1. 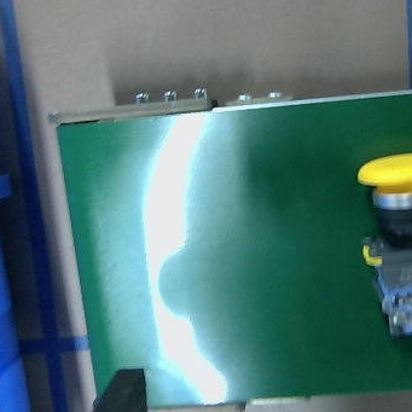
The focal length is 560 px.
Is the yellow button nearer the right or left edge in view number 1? right
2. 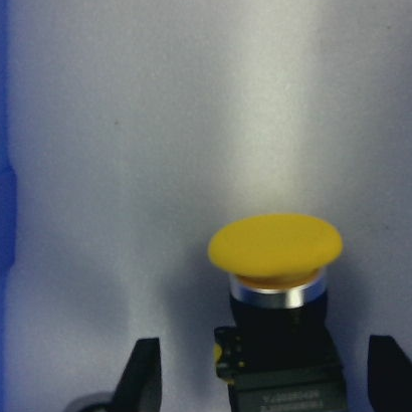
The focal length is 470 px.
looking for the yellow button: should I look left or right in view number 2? right
